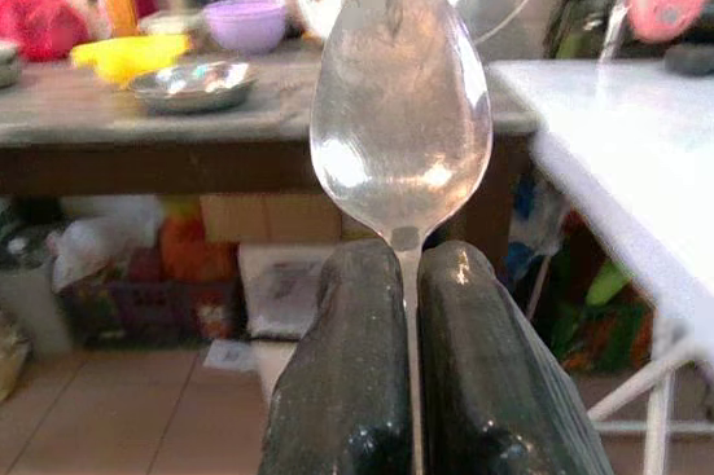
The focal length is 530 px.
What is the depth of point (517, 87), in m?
0.690
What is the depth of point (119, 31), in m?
0.906
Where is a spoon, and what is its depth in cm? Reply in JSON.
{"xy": [402, 121], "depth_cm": 11.4}
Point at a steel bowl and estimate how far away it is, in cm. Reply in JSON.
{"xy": [228, 88], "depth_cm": 58.8}
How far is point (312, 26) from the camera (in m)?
0.896
